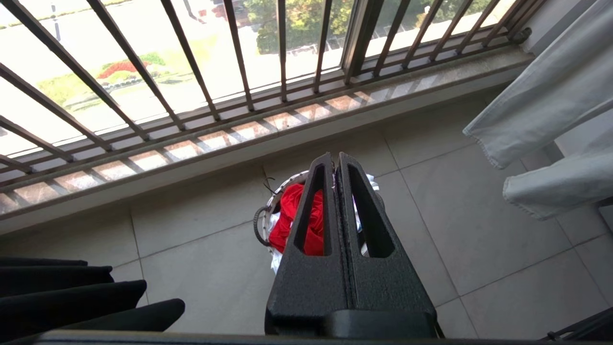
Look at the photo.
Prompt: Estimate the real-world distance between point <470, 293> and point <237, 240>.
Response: 1.03 m.

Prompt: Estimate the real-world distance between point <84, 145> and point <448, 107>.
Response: 1.62 m.

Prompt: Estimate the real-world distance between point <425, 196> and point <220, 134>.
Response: 0.96 m.

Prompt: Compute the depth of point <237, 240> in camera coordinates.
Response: 1.36 m.

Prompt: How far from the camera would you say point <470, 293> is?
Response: 1.32 m.

